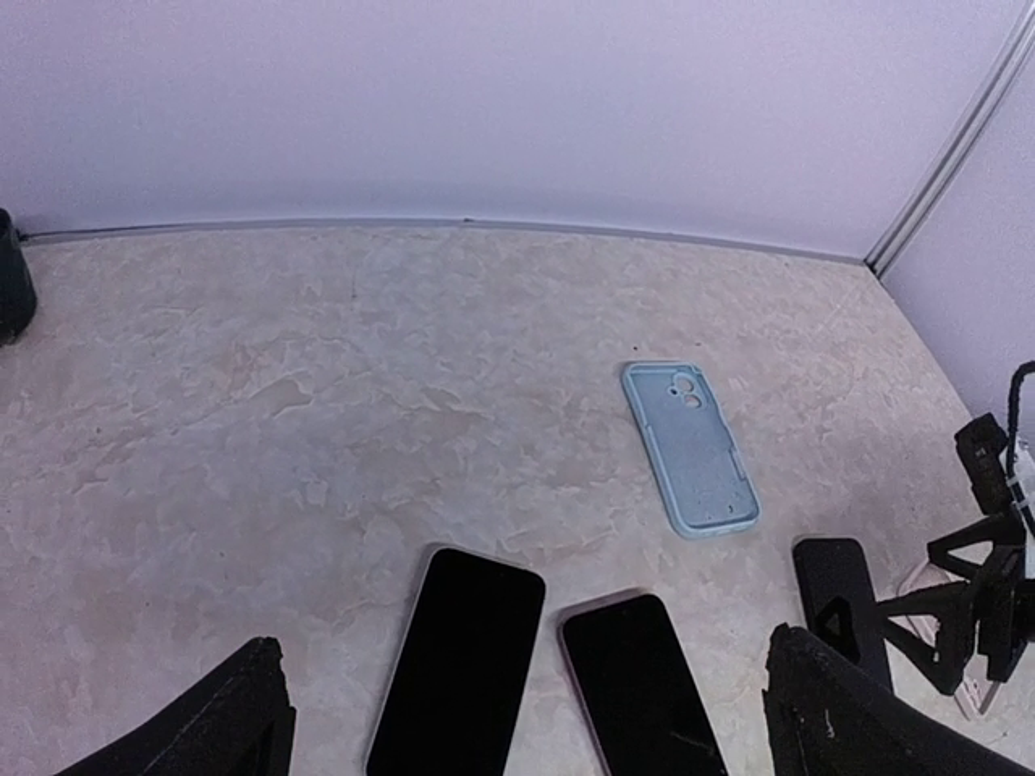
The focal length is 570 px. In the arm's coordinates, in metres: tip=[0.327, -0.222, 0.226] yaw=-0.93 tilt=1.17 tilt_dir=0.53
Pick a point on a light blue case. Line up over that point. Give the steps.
Light blue case: at (705, 485)
Where the gripper would land: (422, 747)
Gap right in the picture ≈ 0.196 m
Gap up in the picture ≈ 0.182 m
Picture right, in the arm's axes = (cos(yaw), sin(yaw)) = (cos(-0.93), sin(-0.93)) = (0.598, -0.802)
Picture up, in the arm's axes = (-sin(yaw), cos(yaw)) = (0.802, 0.598)
Move = gap right · picture right + gap up · picture up = 0.196 · (0.598, -0.802) + 0.182 · (0.802, 0.598) = (0.263, -0.048) m
Target = tip + move = (0.327, -0.222) + (0.263, -0.048) = (0.590, -0.270) m
Length of the move = √(0.263² + (-0.048)²) = 0.267 m
Already lined up (within 0.02 m)? 0.267 ≥ 0.02, so no
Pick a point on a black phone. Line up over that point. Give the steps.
Black phone: at (461, 670)
Where the gripper would land: (422, 747)
Gap right in the picture ≈ 0.019 m
Gap up in the picture ≈ 0.044 m
Picture right, in the arm's axes = (cos(yaw), sin(yaw)) = (cos(-0.93), sin(-0.93)) = (0.598, -0.802)
Picture up, in the arm's axes = (-sin(yaw), cos(yaw)) = (0.802, 0.598)
Move = gap right · picture right + gap up · picture up = 0.019 · (0.598, -0.802) + 0.044 · (0.802, 0.598) = (0.047, 0.011) m
Target = tip + move = (0.327, -0.222) + (0.047, 0.011) = (0.374, -0.211) m
Length of the move = √(0.047² + 0.011²) = 0.048 m
Already lined up (within 0.02 m)? 0.048 ≥ 0.02, so no
